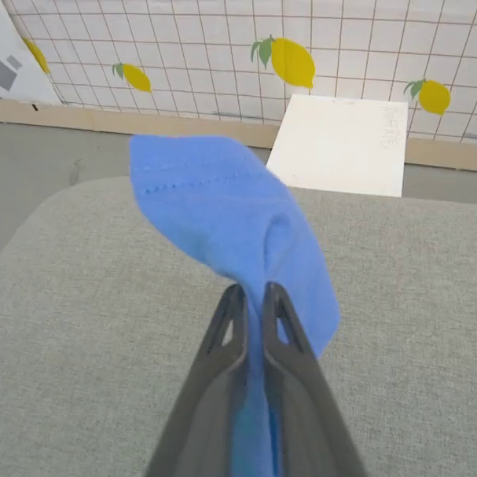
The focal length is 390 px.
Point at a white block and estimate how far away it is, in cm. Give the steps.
Pixel: (338, 152)
Edge pixels: (275, 139), (405, 150)
Apparent size = sqrt((405 - 275)^2 + (150 - 139)^2) = 130 px
Physical size ≈ 22.1 cm
Distance = focal length * physical size / apparent size = 390 * 22.1 / 130 = 66.3 cm
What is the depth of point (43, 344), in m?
0.256
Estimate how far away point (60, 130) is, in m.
1.036
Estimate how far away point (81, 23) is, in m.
0.754
